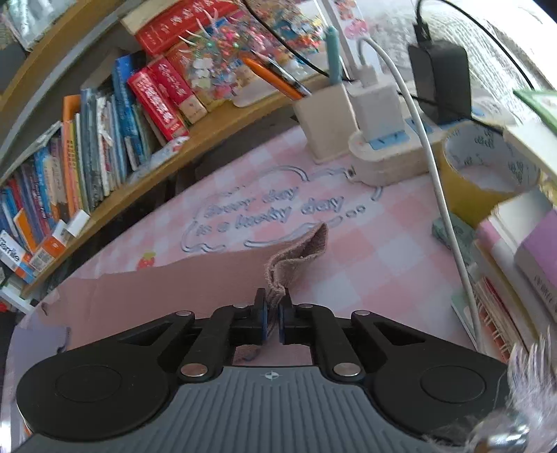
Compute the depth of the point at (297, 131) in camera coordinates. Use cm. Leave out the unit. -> 32.2
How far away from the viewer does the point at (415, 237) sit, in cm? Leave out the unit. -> 16.0
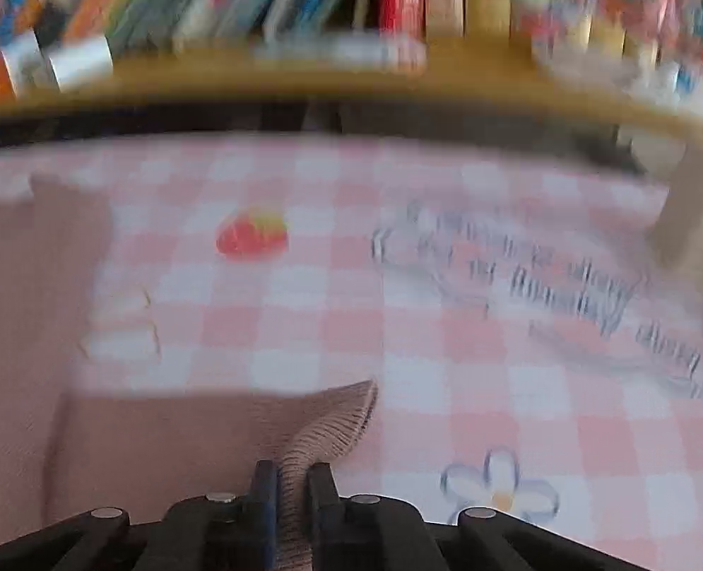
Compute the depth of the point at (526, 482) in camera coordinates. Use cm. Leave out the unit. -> 17.4
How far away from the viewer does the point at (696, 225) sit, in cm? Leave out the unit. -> 24.1
